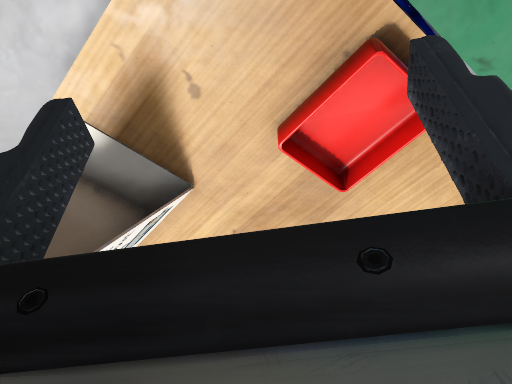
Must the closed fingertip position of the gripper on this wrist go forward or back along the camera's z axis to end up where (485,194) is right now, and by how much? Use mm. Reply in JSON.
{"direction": "back", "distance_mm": 55}

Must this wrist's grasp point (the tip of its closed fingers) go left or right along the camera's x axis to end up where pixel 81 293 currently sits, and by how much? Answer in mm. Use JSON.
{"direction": "left", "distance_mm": 20}

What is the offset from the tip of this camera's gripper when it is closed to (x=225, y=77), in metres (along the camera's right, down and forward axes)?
(-0.029, -0.099, 0.357)

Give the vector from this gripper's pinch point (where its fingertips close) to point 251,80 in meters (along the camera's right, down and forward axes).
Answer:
(0.000, -0.096, 0.360)

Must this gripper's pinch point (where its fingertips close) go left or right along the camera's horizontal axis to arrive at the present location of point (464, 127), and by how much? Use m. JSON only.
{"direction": "right", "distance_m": 0.054}

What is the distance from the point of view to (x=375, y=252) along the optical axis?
0.061m

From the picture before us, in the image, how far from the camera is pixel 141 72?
0.501 metres

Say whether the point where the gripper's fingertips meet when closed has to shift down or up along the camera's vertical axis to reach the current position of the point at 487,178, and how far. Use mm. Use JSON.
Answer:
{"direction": "down", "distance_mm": 30}

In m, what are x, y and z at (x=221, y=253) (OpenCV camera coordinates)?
(-0.005, 0.009, 0.066)

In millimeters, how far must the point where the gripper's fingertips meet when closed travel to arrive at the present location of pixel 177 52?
367

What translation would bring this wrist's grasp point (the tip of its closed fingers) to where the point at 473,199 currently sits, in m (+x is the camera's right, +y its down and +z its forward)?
(0.056, 0.034, -0.048)

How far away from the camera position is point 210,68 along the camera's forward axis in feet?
1.636

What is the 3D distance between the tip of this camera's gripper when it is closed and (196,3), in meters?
0.346

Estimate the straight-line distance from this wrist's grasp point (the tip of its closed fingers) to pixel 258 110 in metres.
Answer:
0.392

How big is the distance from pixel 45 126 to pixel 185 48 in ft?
1.226

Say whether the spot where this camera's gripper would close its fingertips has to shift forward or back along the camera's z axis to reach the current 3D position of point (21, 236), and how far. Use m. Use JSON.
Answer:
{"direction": "back", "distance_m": 0.036}

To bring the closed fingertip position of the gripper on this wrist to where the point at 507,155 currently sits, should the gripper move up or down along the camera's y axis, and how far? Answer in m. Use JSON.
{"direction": "down", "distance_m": 0.025}

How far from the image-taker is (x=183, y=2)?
45.0 centimetres

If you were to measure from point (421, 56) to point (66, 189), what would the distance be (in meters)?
0.113

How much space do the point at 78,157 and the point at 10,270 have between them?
0.082m
